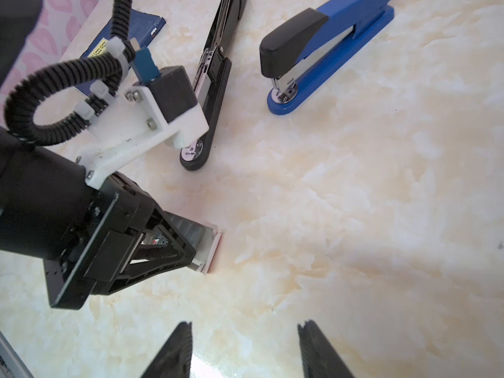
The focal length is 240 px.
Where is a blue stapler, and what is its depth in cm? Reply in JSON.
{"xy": [315, 42], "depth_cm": 21.5}
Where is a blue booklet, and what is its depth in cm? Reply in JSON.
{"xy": [146, 24], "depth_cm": 43.2}
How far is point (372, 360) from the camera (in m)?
0.156
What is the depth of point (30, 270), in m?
0.324
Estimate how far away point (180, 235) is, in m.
0.192
